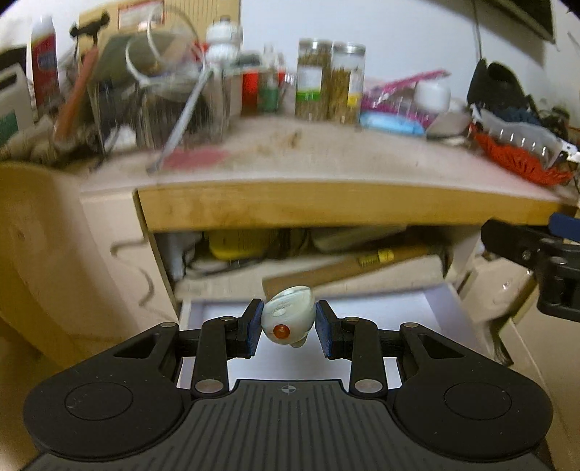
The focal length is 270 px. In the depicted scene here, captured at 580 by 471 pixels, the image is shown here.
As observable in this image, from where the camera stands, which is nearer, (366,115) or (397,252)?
(397,252)

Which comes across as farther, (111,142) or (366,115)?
(366,115)

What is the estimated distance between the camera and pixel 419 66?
489mm

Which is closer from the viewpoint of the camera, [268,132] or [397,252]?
[268,132]

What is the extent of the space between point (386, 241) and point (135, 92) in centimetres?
40.4

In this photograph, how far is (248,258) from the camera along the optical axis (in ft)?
1.192

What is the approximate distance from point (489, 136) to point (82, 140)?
62.2 centimetres

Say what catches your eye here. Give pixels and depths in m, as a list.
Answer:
- white plug (288,318): 0.128 m

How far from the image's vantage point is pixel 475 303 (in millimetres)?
385

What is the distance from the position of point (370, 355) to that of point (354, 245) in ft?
1.122

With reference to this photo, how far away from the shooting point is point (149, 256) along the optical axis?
270mm

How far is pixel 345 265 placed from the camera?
0.355 metres

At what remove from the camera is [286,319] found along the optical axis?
0.128 meters

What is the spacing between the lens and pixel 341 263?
357 mm

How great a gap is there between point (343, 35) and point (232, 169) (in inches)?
18.64

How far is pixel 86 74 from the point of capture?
0.645 ft

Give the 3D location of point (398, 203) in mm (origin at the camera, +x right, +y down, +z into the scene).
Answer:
(115, -43, 259)

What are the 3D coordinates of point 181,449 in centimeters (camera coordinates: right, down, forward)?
(-2.2, 4.3, 4.1)
